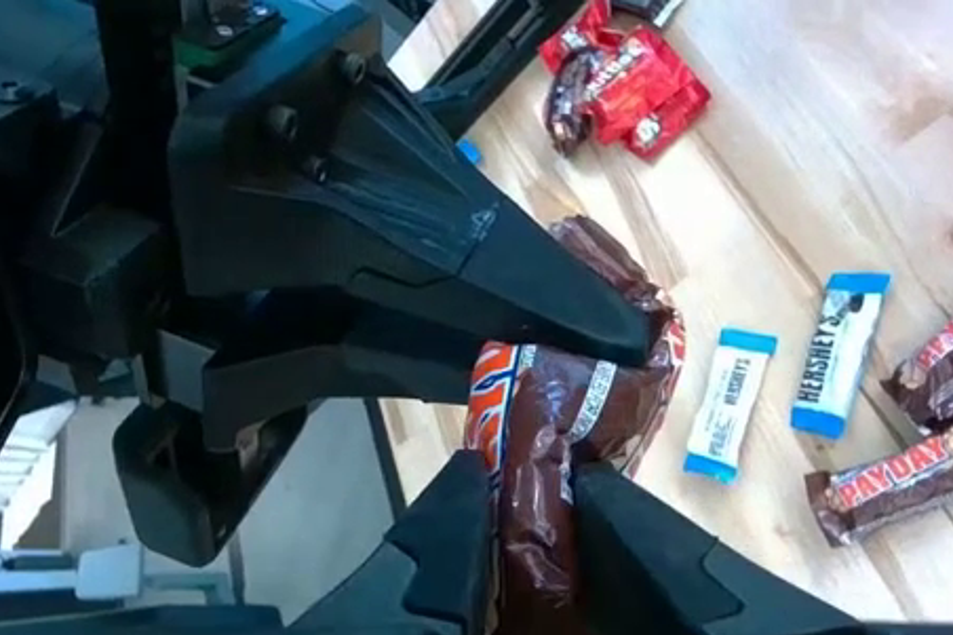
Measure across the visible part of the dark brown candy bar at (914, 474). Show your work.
True size: about 3.1 cm
Endpoints: (905, 450), (927, 510)
Apparent size = sqrt((927 - 905)^2 + (510 - 450)^2) = 64 px
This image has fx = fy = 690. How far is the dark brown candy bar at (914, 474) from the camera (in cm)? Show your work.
Distance from the camera = focal length * true size / apparent size = 690 * 3.1 / 64 = 33.4 cm
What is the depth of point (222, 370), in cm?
12.5
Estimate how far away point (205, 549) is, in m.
0.170
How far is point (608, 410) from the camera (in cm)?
11.0
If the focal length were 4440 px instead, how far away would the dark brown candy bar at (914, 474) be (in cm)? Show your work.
Distance from the camera = focal length * true size / apparent size = 4440 * 3.1 / 64 = 215.1 cm
